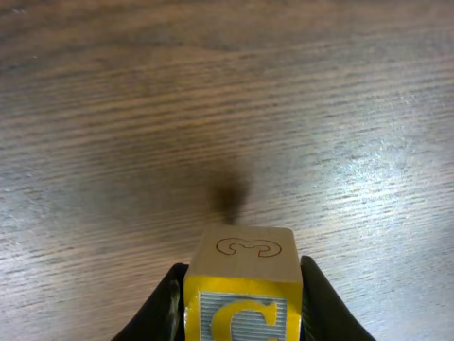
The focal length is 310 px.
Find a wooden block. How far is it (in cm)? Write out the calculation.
Position in the image: (242, 290)
Endpoints: (184, 283), (302, 283)
Span in the image = 302 − 184 = 118 px
True span ≈ 2.7 cm
Distance = focal length × true span ÷ span in the image = 310 × 2.7 ÷ 118 = 7.1 cm
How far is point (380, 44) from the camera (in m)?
0.09
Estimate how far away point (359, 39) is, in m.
0.09
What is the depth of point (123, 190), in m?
0.10
